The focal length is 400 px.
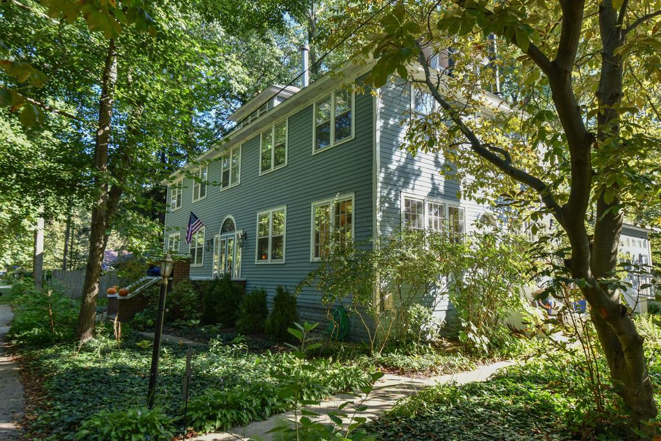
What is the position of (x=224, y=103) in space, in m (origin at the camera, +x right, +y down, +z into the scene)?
(-6.20, -6.82, 23.42)

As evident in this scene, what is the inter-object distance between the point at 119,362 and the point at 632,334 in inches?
284

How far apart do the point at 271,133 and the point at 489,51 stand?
8.05m

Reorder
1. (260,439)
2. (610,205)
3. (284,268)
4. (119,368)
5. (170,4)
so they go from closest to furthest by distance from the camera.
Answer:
(260,439) → (610,205) → (119,368) → (170,4) → (284,268)

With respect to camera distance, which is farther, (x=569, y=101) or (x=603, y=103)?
(x=603, y=103)

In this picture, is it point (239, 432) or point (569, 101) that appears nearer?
point (569, 101)

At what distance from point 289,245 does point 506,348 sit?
6.63m

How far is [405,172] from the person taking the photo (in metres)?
10.3

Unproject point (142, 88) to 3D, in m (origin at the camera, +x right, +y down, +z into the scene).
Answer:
(-4.08, -2.86, 8.72)

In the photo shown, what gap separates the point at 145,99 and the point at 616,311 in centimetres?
914

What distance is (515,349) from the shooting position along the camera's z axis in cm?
809

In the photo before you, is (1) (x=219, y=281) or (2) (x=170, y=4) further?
(1) (x=219, y=281)

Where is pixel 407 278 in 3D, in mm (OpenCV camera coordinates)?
(1510, 1137, 7848)

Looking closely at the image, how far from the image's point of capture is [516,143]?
7.96 meters

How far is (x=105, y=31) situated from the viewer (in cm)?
212

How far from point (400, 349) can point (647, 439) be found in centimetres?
499

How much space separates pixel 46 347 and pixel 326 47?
803 cm

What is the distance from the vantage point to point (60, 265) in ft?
136

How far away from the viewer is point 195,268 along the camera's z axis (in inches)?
722

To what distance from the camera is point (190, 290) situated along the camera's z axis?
1226cm

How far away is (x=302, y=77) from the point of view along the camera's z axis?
1457 centimetres

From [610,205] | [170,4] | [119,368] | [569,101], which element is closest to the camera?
[569,101]

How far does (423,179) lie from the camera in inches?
420
